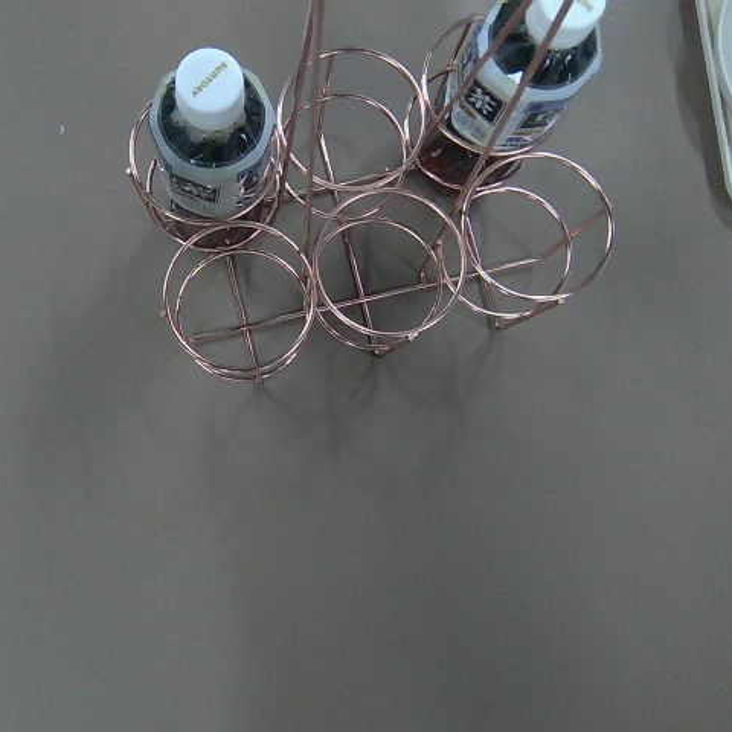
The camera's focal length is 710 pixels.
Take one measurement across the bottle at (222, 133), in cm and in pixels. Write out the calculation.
Real span ≈ 5.9 cm
Opposite edges: (151, 133), (273, 133)
Apparent span = 273 - 151 = 122 px
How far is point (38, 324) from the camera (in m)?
0.507
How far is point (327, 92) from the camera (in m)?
0.522
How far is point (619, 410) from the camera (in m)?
0.501
